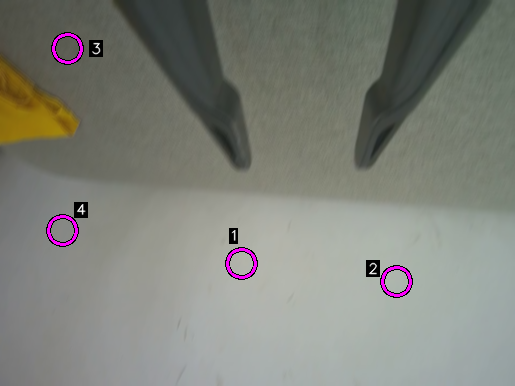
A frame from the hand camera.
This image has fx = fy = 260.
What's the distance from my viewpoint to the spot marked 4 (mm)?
658 millimetres.
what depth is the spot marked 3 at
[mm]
230 millimetres.
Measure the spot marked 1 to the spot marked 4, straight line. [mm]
457 millimetres.
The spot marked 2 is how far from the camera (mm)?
398 millimetres.
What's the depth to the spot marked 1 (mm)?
489 millimetres.
